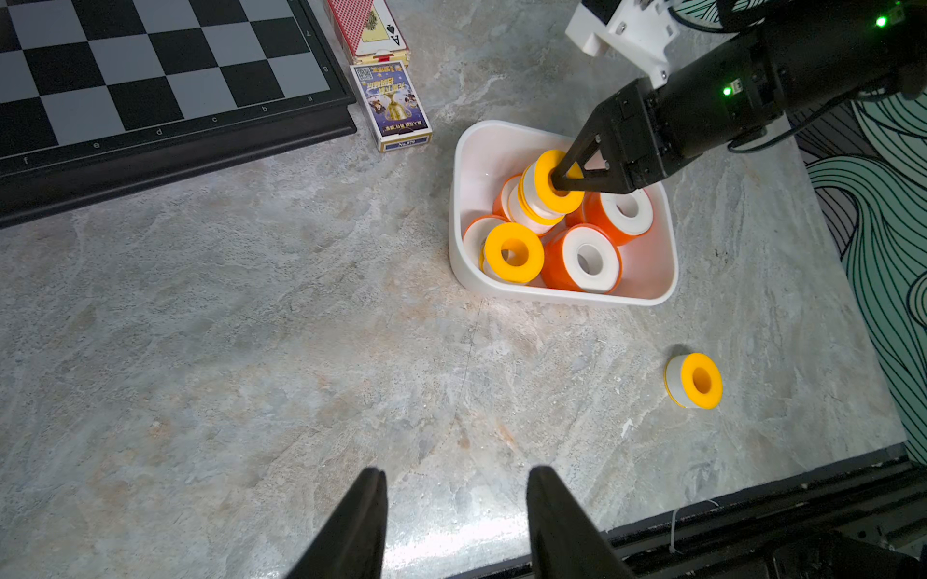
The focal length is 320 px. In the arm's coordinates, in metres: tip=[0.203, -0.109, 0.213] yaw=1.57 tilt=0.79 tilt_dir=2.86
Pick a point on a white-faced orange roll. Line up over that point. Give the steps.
White-faced orange roll: at (590, 257)
Going straight down, the gripper lands at: (393, 423)
Offset right in the picture ≈ 0.193 m
Offset up in the picture ≈ 0.153 m
Picture right, in the arm's axes = (cos(yaw), sin(yaw)) = (cos(1.57), sin(1.57)) = (0.001, 1.000)
Picture up, in the arm's axes = (-sin(yaw), cos(yaw)) = (-1.000, 0.001)
Move = offset right * picture right + offset up * picture up = 0.193 * (0.001, 1.000) + 0.153 * (-1.000, 0.001) = (-0.153, 0.193) m
New position = tip + move = (0.203, -0.109) + (-0.153, 0.193) = (0.050, 0.084) m
Length of the move = sqrt((-0.153)^2 + 0.193^2) = 0.246 m
Lined up to begin with (within 0.02 m)? 0.246 >= 0.02, so no
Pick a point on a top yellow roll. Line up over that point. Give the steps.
Top yellow roll: at (547, 201)
Going straight down, the gripper lands at: (393, 423)
Offset right in the picture ≈ 0.133 m
Offset up in the picture ≈ 0.194 m
Picture right, in the arm's axes = (cos(yaw), sin(yaw)) = (cos(1.57), sin(1.57)) = (0.001, 1.000)
Picture up, in the arm's axes = (-sin(yaw), cos(yaw)) = (-1.000, 0.001)
Move = offset right * picture right + offset up * picture up = 0.133 * (0.001, 1.000) + 0.194 * (-1.000, 0.001) = (-0.194, 0.133) m
New position = tip + move = (0.203, -0.109) + (-0.194, 0.133) = (0.009, 0.024) m
Length of the move = sqrt((-0.194)^2 + 0.133^2) = 0.235 m
Lined up to begin with (within 0.02 m)? 0.235 >= 0.02, so no
